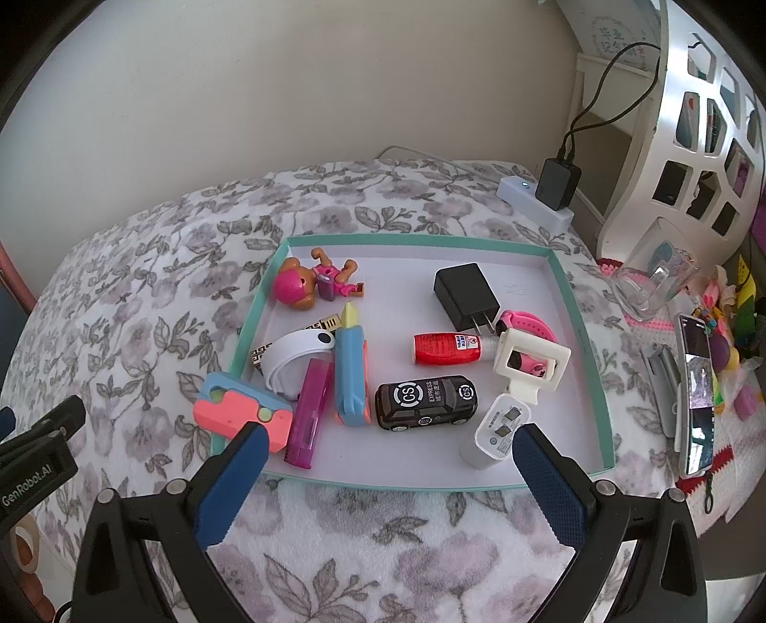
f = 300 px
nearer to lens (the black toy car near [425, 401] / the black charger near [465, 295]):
the black toy car
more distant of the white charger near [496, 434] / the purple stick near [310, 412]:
the purple stick
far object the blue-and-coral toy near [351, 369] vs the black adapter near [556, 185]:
the black adapter
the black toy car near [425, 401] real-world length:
0.07 m
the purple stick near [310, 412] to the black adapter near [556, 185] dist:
0.38 m
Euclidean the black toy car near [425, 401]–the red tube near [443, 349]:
0.05 m
